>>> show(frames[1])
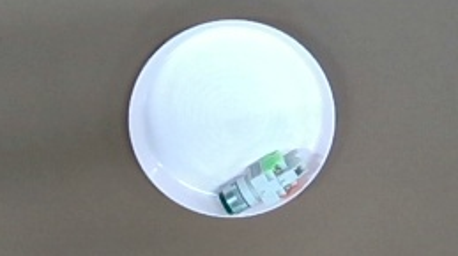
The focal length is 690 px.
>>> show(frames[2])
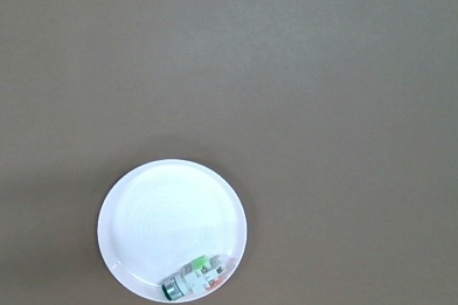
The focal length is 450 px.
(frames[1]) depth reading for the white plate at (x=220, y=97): 62.2 centimeters
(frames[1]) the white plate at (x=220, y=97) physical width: 18.6 centimeters
